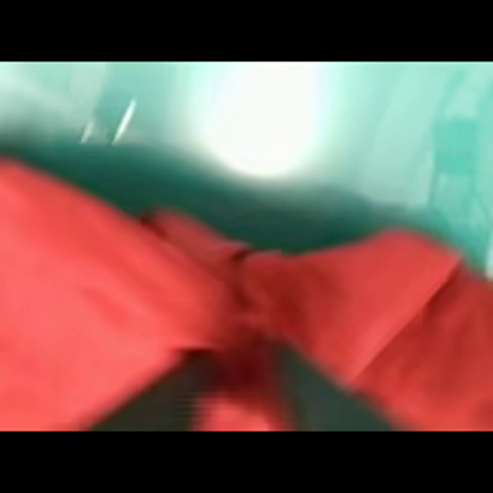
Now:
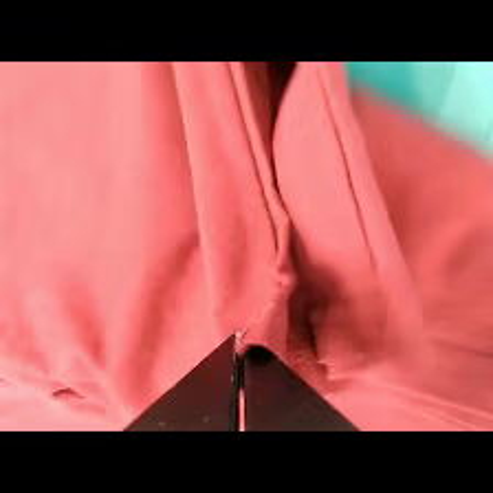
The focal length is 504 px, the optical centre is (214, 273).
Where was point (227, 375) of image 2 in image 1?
on the gripper
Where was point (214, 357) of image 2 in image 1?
on the gripper
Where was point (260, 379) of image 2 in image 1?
on the gripper
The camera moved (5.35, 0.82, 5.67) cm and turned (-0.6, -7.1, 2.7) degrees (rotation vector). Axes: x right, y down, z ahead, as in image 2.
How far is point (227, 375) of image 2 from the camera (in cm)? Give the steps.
Same point in image 1: it moves with the camera, so can't triangulate
Depth: about 13.3 cm
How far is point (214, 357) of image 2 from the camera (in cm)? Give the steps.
Same point in image 1: it moves with the camera, so can't triangulate
Depth: about 14.5 cm
